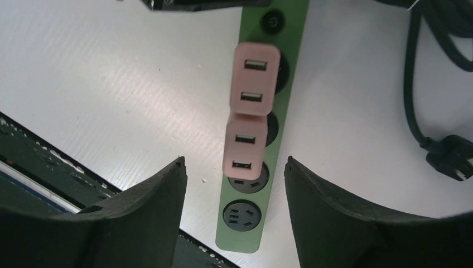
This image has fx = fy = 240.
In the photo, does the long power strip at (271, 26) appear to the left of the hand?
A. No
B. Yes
A. No

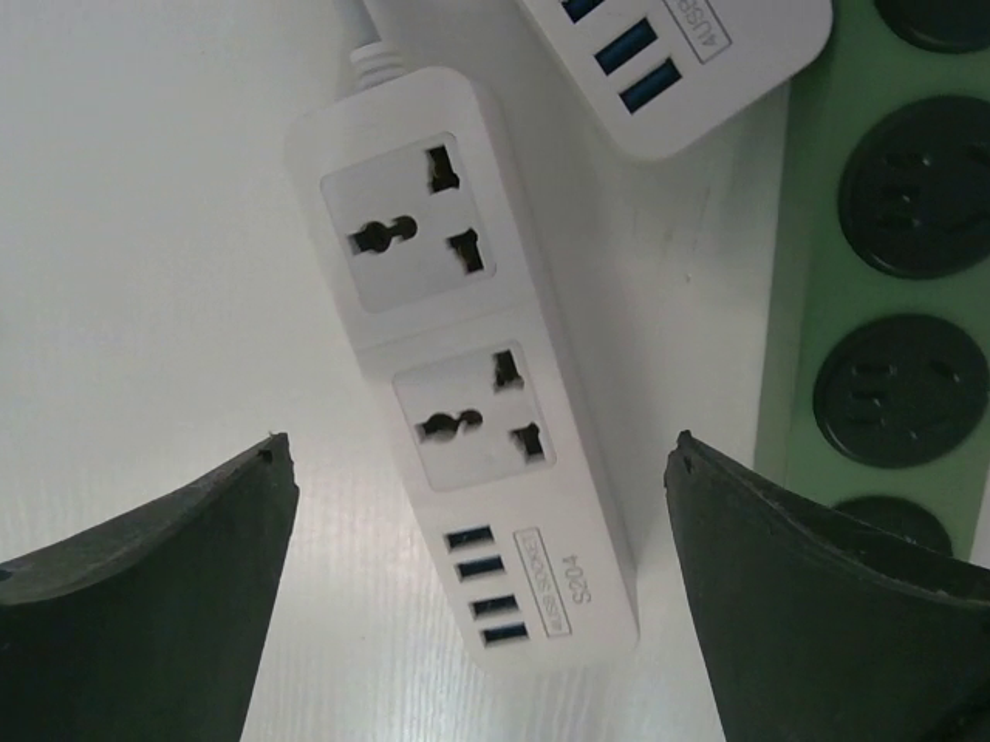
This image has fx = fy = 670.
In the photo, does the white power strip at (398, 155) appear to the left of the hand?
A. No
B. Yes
B. Yes

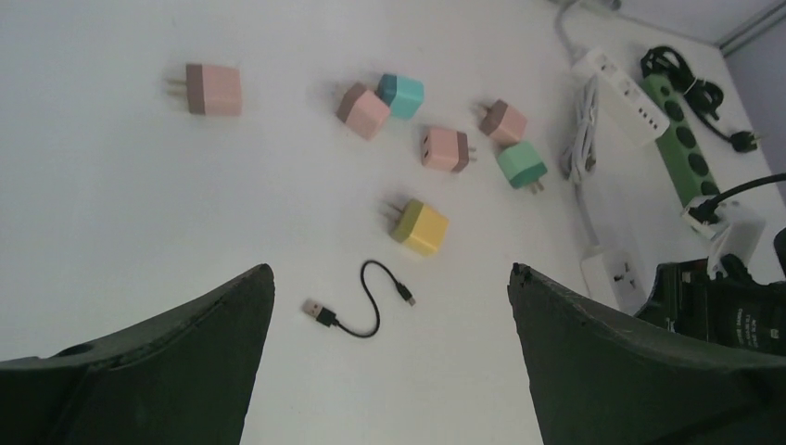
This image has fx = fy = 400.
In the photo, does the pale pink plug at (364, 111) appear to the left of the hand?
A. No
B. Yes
B. Yes

